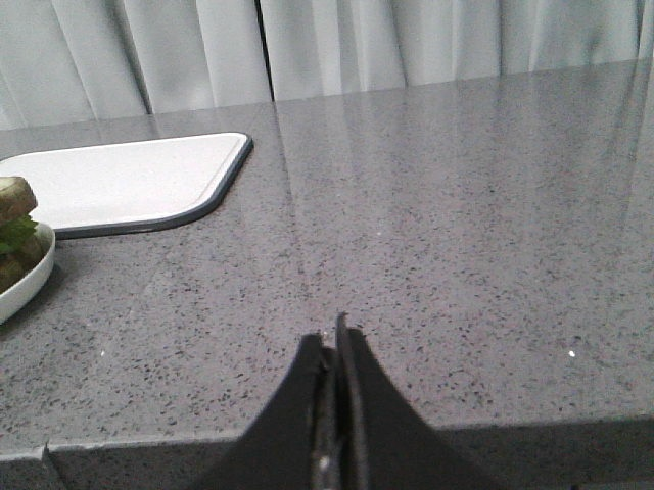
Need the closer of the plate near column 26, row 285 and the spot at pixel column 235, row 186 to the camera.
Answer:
The plate near column 26, row 285.
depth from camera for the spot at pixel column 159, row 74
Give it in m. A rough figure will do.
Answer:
Approximately 0.77 metres.
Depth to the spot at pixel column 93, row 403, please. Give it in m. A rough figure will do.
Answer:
Approximately 0.23 metres.
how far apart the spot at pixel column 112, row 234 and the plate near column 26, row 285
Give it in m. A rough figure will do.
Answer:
Approximately 0.10 metres.
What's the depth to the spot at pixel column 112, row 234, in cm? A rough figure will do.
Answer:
Approximately 39 centimetres.
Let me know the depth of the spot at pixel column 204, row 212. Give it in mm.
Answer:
Approximately 407 millimetres.
